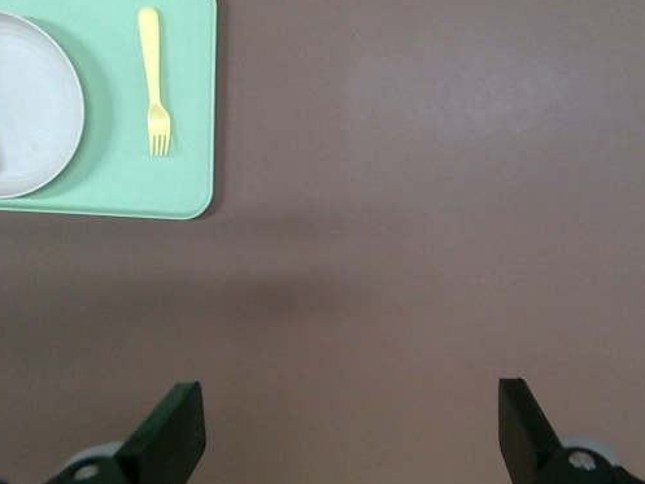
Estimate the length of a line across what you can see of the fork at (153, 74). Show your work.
Real size ≈ 15.9 cm
Edge pixels: (148, 6), (161, 155)
Size in the image = √((161 - 148)² + (155 - 6)²) = 150 px
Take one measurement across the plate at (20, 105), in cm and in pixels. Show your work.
Real size ≈ 18.6 cm
Edge pixels: (25, 20), (25, 195)
Size in the image = 195 - 20 = 175 px
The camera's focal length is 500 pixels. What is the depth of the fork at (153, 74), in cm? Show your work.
Depth = focal length × real size / size in the image = 500 × 15.9 / 150 = 53.0 cm
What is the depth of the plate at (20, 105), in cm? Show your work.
Depth = focal length × real size / size in the image = 500 × 18.6 / 175 = 53.1 cm
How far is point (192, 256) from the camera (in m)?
0.570
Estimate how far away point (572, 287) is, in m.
0.577
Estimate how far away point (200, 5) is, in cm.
53.7
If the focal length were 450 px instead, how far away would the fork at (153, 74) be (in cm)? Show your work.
Depth = focal length × real size / size in the image = 450 × 15.9 / 150 = 47.7 cm
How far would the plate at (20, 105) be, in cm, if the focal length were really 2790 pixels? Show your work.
Depth = focal length × real size / size in the image = 2790 × 18.6 / 175 = 296.5 cm
